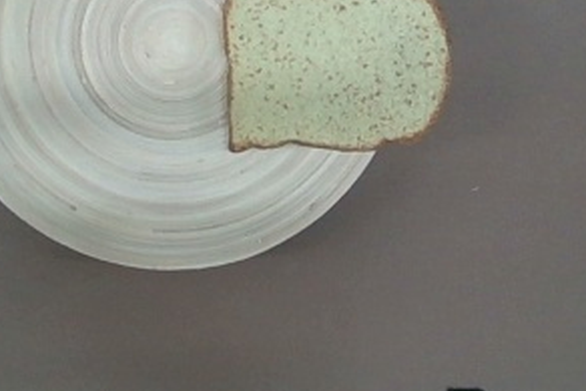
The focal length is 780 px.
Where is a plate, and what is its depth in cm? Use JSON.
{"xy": [75, 49], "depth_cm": 50.9}
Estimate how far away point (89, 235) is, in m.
0.519
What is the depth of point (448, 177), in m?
0.570
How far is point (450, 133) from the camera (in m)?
0.563
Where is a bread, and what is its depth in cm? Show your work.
Location: (338, 61)
Opposite edges: (228, 63), (447, 59)
Size in the image = √((447 - 228)² + (63 - 59)²) = 219 px
True size ≈ 13.8 cm
Distance = focal length · true size / size in the image = 780 · 13.8 / 219 = 49.2 cm
